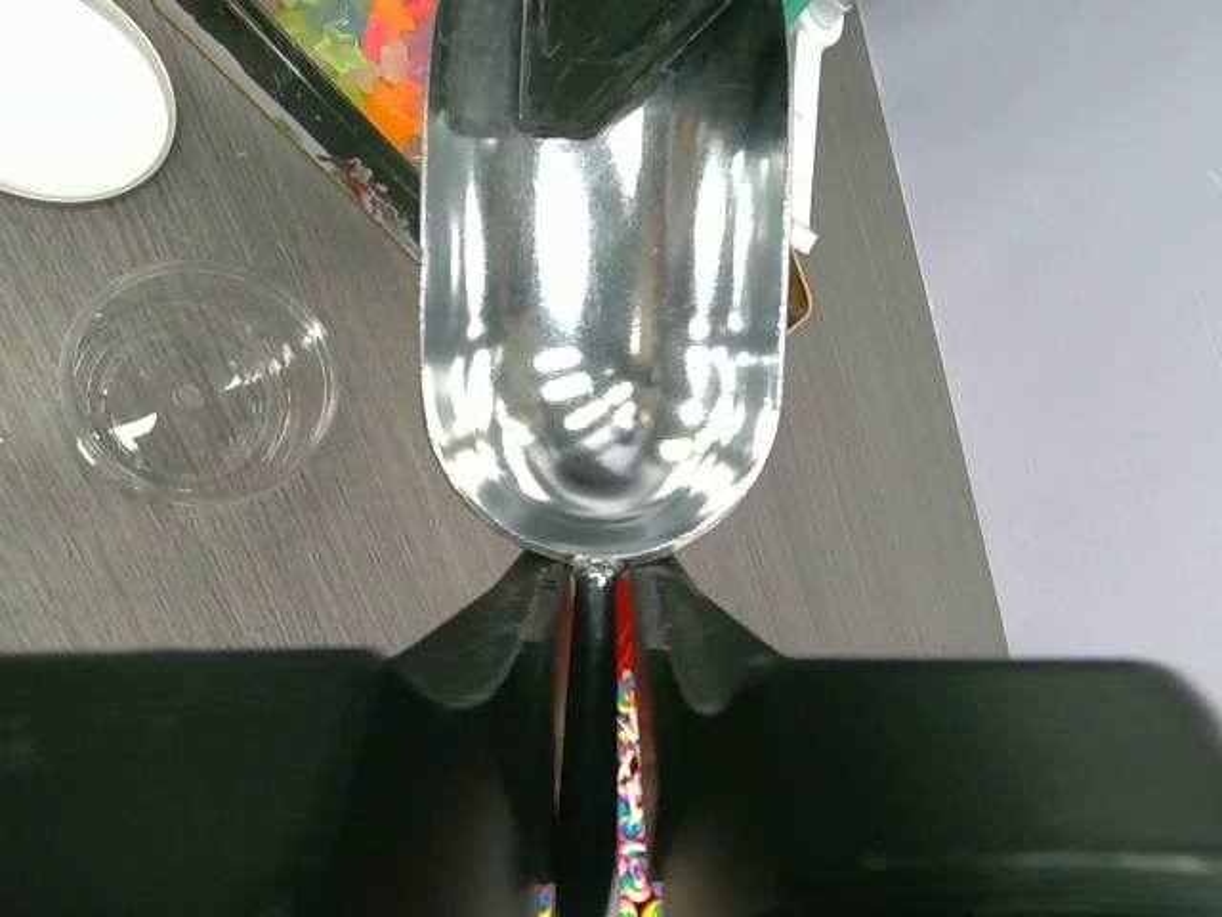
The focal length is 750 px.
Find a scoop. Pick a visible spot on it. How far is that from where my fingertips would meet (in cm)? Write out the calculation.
Where the fingertips would meet: pixel (599, 548), depth ≈ 14.9 cm
Scoop: pixel (604, 285), depth ≈ 12.3 cm
Ahead = object depth − fingertip depth = 12.3 − 14.9 = -2.6 cm
Right of the fingertips ≈ 0.1 cm
Down from the fingertips ≈ -4.6 cm
Total distance = √(ahead² + right² + down²) = √((-2.6)² + 0.1² + (-4.6)²) = 5.3 cm
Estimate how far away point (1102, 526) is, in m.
0.621
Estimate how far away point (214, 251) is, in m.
0.302
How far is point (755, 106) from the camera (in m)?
0.122
